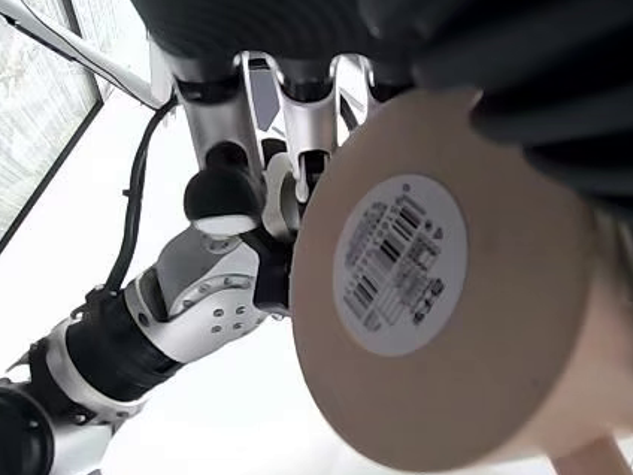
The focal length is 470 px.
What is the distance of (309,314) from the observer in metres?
0.112

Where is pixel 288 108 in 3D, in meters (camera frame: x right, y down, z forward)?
(-0.008, -0.039, 0.152)

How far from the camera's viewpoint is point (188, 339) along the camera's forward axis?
0.292 metres

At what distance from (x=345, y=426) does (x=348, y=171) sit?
0.187ft

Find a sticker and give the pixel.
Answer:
[397,265]

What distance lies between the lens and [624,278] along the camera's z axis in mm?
67

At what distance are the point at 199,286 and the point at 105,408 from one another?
12.3cm

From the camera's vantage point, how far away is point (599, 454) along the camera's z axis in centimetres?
8.5

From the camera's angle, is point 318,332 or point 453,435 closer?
point 453,435

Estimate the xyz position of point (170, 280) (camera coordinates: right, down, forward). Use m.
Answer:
(-0.082, 0.025, 0.284)

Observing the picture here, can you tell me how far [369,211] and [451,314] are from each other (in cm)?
3.1

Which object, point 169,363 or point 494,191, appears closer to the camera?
point 494,191

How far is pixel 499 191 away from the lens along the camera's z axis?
0.253 feet

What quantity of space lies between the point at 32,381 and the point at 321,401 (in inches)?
11.53

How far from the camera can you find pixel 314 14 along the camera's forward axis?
0.078m

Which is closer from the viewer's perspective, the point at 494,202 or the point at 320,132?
the point at 494,202

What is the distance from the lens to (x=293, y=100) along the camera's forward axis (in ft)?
0.483

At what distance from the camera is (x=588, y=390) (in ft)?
0.230
